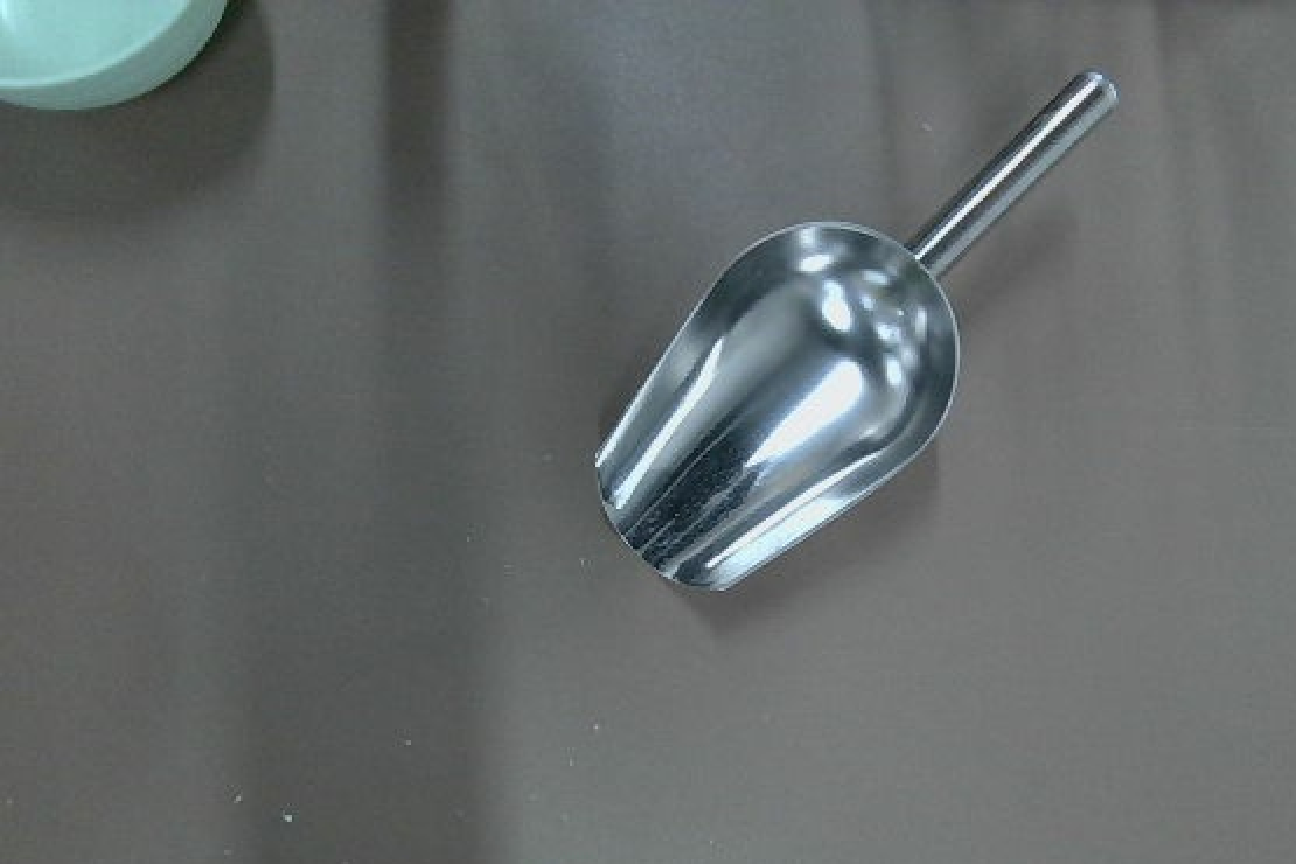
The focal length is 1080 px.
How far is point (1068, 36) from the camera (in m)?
0.443
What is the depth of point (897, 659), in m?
0.419
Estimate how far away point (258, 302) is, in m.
0.411
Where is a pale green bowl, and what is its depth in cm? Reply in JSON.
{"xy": [101, 68], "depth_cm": 36.0}
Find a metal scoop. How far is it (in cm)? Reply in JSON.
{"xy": [802, 386], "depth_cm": 39.5}
